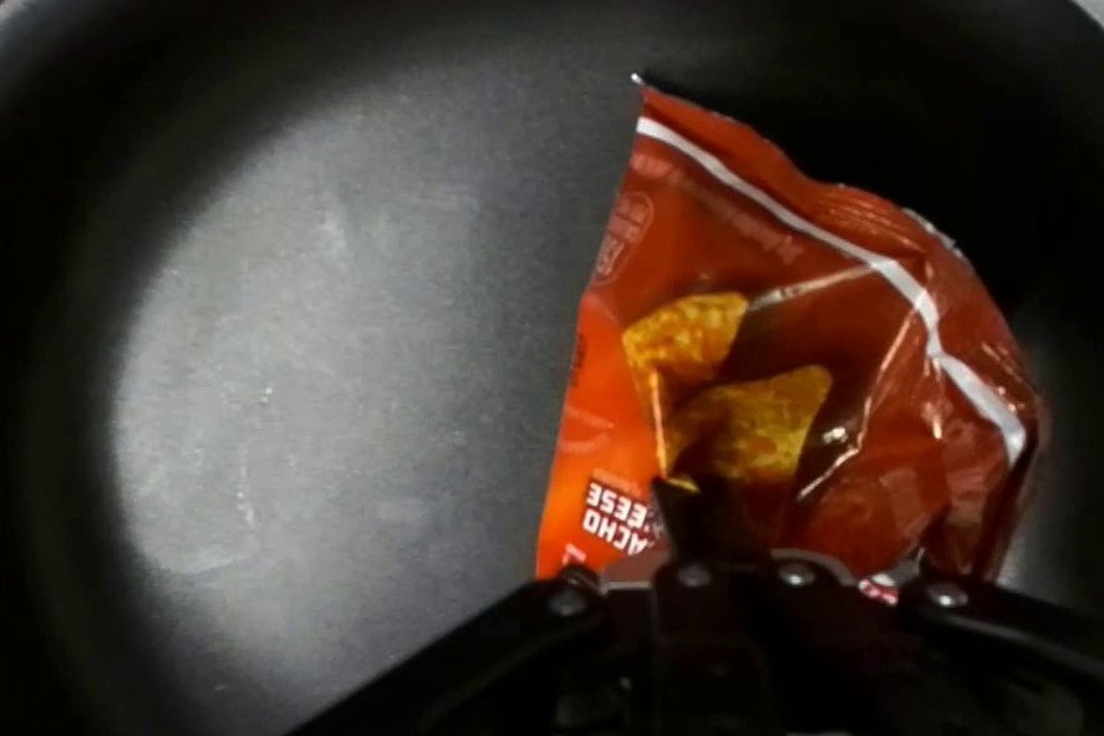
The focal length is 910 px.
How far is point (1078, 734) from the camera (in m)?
0.107
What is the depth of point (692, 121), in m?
0.168
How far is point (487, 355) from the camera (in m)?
0.211
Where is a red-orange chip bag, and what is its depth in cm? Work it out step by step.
Location: (799, 369)
Edge pixels: (578, 328), (1043, 411)
Size in the image = sqrt((1043 - 578)^2 + (411 - 328)^2) = 472 px
Physical size ≈ 8.3 cm
Depth = focal length * physical size / size in the image = 910 * 8.3 / 472 = 16.0 cm
